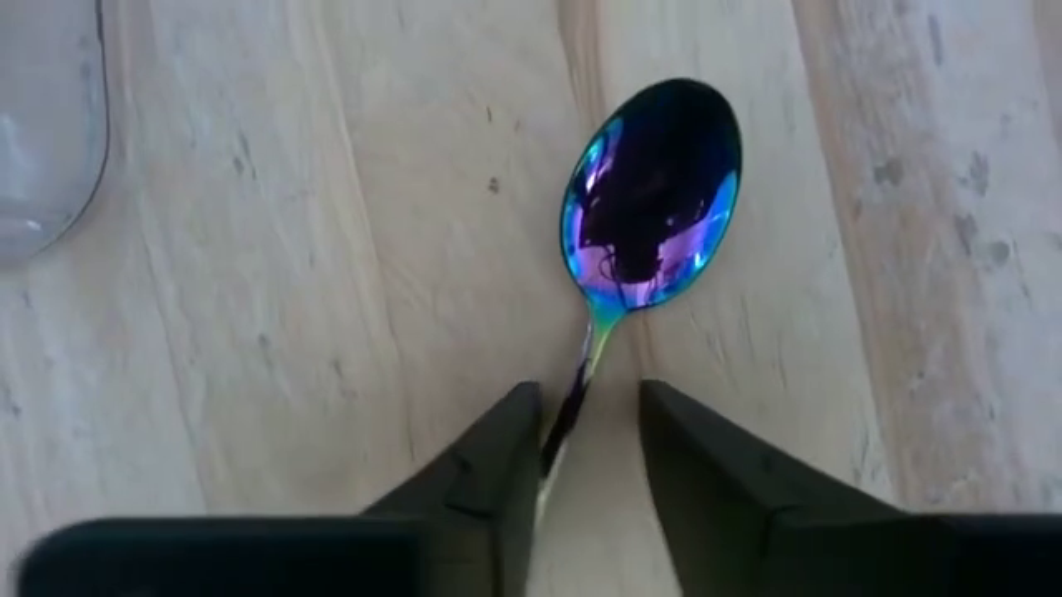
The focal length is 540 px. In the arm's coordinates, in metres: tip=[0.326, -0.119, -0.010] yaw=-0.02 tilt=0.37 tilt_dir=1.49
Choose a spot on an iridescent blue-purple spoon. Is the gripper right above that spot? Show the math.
Iridescent blue-purple spoon: at (652, 196)
Spot straight below the gripper: (585, 397)
Gap right in the image: about 0.010 m
Gap up in the image: about 0.038 m
Image right, in the arm's axes = (cos(yaw), sin(yaw)) = (cos(-0.02), sin(-0.02)) = (1.000, -0.020)
Image up, in the arm's axes = (-sin(yaw), cos(yaw)) = (0.020, 1.000)
Move = gap right * image right + gap up * image up = 0.010 * (1.000, -0.020) + 0.038 * (0.020, 1.000) = (0.011, 0.038) m
New position = tip + move = (0.326, -0.119) + (0.011, 0.038) = (0.337, -0.081) m
Distance to move = sqrt(0.011^2 + 0.038^2) = 0.040 m
Lined up (within 0.02 m)? 0.040 >= 0.02, so no
